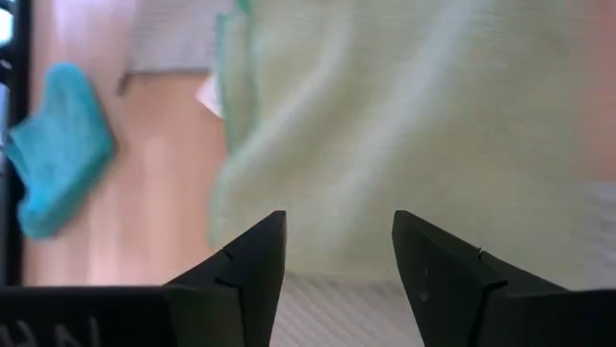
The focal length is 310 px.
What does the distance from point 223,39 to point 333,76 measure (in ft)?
0.374

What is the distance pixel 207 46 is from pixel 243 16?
4.3cm

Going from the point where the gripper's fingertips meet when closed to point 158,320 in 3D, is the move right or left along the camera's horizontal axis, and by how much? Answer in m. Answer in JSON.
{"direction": "left", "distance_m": 0.027}

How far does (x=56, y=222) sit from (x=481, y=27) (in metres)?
0.421

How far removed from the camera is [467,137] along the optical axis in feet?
0.521

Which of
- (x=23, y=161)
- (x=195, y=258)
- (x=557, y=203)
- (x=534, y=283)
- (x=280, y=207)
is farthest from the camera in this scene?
(x=23, y=161)

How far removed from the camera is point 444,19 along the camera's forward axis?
16.6 centimetres

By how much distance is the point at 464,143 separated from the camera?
0.522ft

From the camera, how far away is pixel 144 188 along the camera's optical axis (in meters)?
0.280

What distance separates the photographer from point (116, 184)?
0.302 metres

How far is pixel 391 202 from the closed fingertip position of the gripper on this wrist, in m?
0.071

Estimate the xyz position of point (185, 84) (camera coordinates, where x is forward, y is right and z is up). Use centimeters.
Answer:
(27.3, -11.0, 8.1)

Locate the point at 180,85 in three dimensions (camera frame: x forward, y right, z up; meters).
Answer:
(0.276, -0.116, 0.081)

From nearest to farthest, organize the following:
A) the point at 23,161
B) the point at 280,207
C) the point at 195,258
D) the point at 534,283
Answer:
1. the point at 534,283
2. the point at 280,207
3. the point at 195,258
4. the point at 23,161

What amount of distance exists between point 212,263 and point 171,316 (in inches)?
1.35

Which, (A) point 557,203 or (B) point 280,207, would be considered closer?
(A) point 557,203

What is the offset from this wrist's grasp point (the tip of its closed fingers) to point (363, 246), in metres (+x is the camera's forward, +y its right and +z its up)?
(0.062, 0.019, -0.019)

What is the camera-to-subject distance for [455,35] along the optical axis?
164 millimetres

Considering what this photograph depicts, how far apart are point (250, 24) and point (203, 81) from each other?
0.061 m

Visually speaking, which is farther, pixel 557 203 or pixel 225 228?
pixel 225 228

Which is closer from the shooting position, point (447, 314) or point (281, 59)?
point (447, 314)

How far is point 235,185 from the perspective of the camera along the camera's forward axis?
212 mm

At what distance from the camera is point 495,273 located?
6.6 cm

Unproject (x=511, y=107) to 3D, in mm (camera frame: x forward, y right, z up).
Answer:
(151, 98, 34)

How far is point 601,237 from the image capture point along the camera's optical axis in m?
0.127

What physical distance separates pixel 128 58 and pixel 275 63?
195mm

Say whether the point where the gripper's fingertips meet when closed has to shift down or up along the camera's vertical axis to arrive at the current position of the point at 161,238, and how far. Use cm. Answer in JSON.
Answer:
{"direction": "down", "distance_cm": 3.3}
